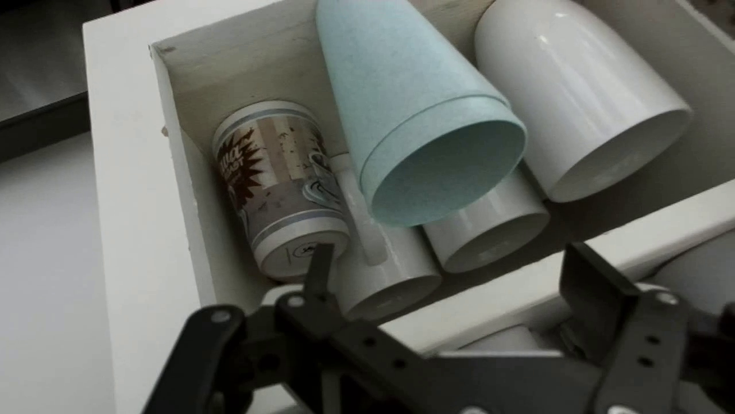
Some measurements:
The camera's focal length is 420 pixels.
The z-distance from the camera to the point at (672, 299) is 11.4 cm.
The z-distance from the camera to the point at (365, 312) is 35.7 cm.
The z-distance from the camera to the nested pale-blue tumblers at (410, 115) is 19.0 cm.
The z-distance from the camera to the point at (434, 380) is 7.7 cm.
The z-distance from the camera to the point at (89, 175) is 60.0 cm.
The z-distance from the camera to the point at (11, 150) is 55.2 cm.
